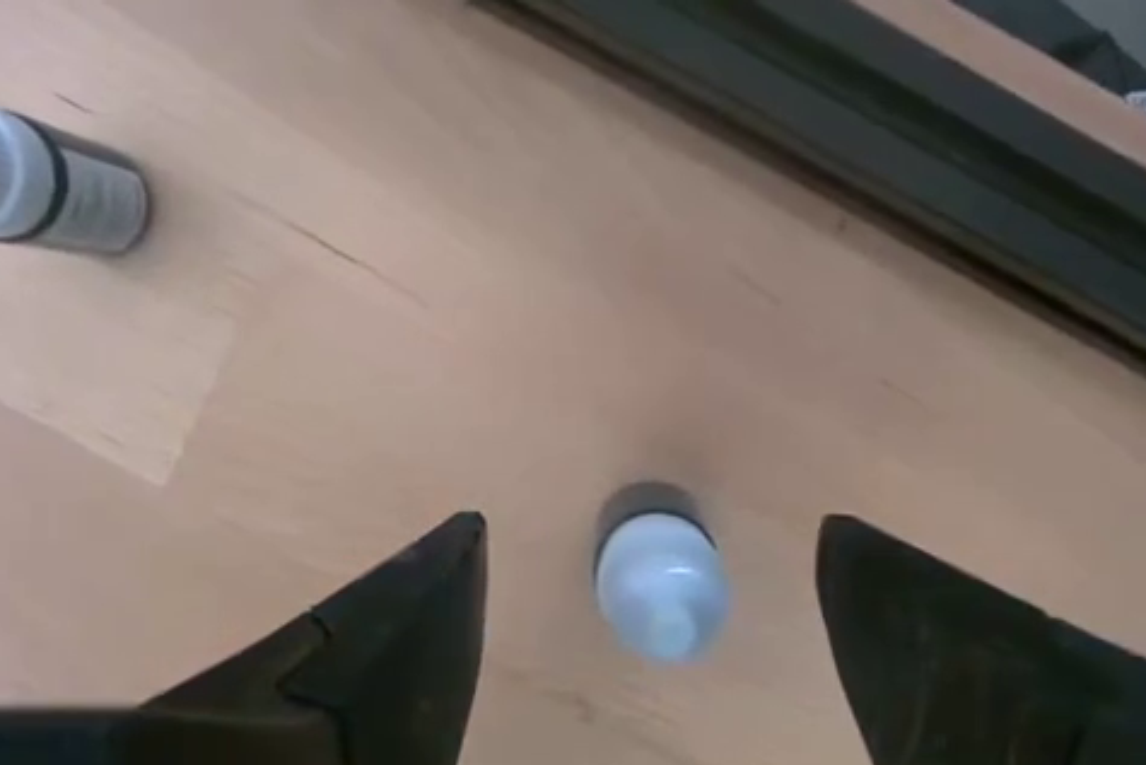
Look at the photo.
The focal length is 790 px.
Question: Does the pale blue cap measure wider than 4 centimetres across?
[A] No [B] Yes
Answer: [A]

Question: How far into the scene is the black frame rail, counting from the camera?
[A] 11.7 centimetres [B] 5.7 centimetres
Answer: [A]

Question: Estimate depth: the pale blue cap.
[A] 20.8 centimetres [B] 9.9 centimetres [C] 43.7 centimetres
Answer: [B]

